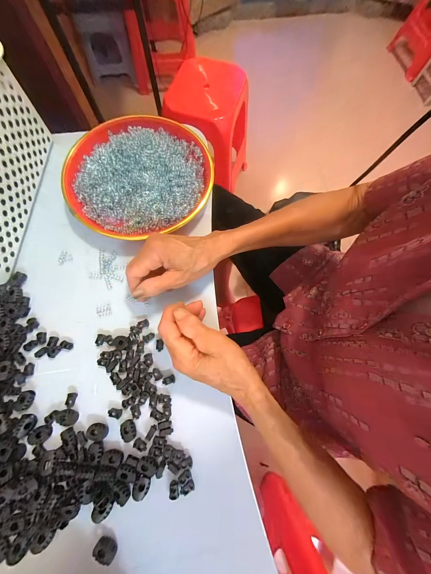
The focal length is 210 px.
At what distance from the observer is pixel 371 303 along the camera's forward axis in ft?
0.709

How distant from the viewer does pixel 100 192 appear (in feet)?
1.019

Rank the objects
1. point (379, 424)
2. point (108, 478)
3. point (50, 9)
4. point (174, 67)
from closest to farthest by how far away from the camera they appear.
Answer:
point (379, 424) → point (108, 478) → point (50, 9) → point (174, 67)

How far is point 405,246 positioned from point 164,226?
28.9 cm

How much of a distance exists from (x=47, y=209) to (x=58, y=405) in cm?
28.9

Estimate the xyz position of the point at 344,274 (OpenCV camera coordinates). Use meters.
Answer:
(0.169, -0.016, 0.276)

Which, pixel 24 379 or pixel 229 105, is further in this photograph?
pixel 229 105

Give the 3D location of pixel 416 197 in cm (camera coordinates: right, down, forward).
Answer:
(19.8, -8.8, 20.7)

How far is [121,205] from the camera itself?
31.4 centimetres

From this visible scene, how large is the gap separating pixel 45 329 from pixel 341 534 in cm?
40.5

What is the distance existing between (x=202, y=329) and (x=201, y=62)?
3.578ft

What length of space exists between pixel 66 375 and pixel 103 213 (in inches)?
8.92

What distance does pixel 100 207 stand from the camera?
313 millimetres

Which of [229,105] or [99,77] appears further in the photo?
[99,77]

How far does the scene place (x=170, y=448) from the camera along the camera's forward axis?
0.781ft

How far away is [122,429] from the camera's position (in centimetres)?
24.1

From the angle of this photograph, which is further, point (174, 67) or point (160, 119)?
point (174, 67)

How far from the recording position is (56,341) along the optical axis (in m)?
0.270

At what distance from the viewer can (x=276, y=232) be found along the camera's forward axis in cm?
28.6

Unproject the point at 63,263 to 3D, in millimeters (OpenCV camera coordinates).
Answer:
(-221, -35, 304)

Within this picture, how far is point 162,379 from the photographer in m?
0.261

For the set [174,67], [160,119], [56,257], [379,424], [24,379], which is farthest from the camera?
[174,67]

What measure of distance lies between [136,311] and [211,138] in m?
0.837
